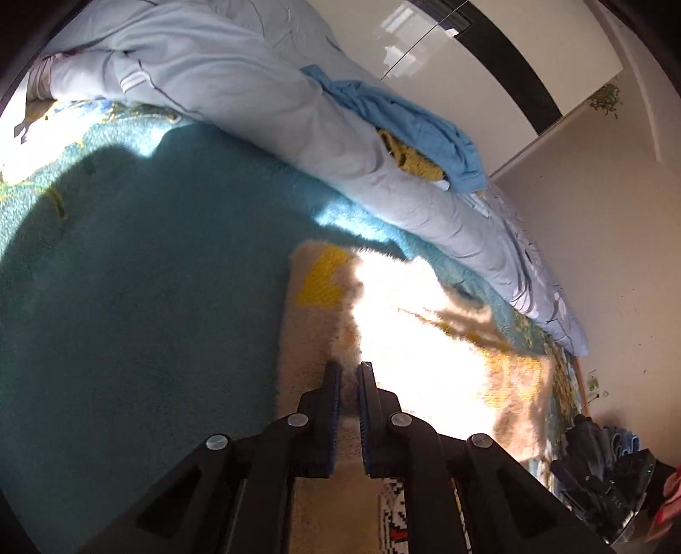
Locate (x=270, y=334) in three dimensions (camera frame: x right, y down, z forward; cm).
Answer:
(-4.3, 2.0, 14.8)

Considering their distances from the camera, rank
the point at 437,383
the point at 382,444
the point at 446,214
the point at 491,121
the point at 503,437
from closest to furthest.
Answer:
the point at 382,444 < the point at 437,383 < the point at 503,437 < the point at 446,214 < the point at 491,121

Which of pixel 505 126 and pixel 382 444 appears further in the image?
pixel 505 126

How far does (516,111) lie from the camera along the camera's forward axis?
3.524 ft

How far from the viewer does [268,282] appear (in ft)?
0.53

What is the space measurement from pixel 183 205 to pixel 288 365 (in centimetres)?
12.9

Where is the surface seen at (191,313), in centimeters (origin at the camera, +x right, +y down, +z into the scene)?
(-8.3, 0.7, 12.4)

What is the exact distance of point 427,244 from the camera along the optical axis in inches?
12.59

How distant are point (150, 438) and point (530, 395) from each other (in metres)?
0.30

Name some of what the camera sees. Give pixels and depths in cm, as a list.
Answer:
- fuzzy beige sweater (324, 333): 12.6 cm

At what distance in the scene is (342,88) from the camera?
0.904 ft

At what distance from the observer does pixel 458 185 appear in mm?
337

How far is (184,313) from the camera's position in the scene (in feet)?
0.40

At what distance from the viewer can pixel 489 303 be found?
1.181 feet

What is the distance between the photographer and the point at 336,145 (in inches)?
8.75

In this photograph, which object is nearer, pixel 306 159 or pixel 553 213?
pixel 306 159

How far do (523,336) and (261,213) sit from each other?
1.563 ft

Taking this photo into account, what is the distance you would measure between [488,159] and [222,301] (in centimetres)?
194.6
